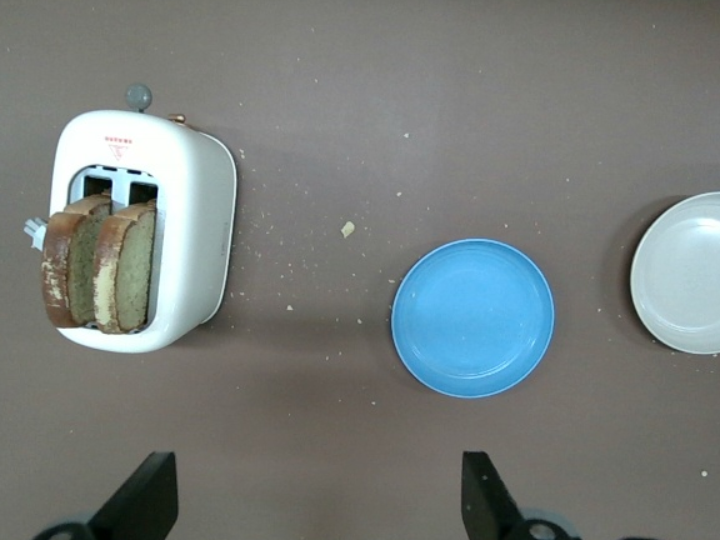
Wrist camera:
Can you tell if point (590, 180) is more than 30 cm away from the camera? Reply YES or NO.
YES.
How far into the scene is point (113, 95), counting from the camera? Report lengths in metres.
Estimated at 0.572 m.
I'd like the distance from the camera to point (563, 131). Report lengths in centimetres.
That's 58.8 cm.
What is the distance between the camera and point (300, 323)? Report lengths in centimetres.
The depth is 61.3 cm.
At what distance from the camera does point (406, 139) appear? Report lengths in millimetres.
Approximately 585 mm.
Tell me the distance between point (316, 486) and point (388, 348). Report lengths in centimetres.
approx 21.5 cm
